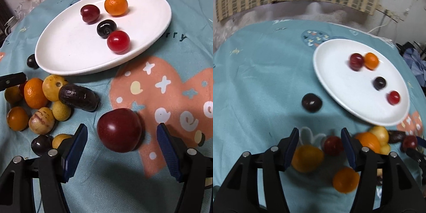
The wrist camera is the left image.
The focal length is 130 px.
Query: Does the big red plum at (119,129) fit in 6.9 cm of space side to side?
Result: yes
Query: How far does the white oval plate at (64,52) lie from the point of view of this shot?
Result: roughly 22.0 cm
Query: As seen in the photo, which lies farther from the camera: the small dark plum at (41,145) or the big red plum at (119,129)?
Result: the small dark plum
